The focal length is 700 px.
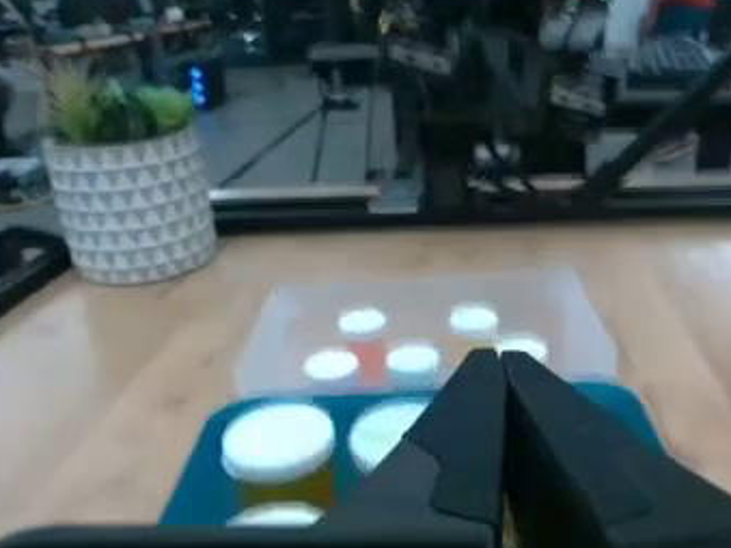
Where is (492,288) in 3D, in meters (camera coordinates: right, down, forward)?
(0.079, 0.008, 0.423)

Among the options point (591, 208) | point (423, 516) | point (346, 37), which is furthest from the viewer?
point (346, 37)

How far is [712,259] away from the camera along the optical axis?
0.583 m

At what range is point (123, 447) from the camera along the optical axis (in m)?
0.410

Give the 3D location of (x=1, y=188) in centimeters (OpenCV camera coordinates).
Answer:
(-210.7, -49.9, 428.0)

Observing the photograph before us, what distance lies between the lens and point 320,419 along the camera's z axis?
29.5cm

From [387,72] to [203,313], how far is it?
9.36 inches

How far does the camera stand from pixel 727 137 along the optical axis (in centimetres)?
94.6

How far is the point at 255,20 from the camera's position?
5453 mm

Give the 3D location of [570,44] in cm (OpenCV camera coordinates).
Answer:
(15.7, -17.5, 51.5)

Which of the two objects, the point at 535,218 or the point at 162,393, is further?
the point at 535,218

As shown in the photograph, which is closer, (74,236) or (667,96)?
(74,236)

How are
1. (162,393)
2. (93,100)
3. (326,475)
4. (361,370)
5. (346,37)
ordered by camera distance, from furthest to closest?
(346,37), (93,100), (162,393), (361,370), (326,475)

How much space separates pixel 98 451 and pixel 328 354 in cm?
15.5

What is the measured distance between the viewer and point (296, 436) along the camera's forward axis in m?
0.285

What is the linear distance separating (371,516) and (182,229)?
611 millimetres

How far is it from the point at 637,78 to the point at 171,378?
0.841 meters

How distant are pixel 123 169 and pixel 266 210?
19.6 centimetres

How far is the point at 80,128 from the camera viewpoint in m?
0.610

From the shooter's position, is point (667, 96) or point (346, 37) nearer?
point (667, 96)

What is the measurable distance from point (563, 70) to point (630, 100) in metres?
0.547

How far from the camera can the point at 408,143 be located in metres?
0.723

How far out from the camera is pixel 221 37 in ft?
18.133
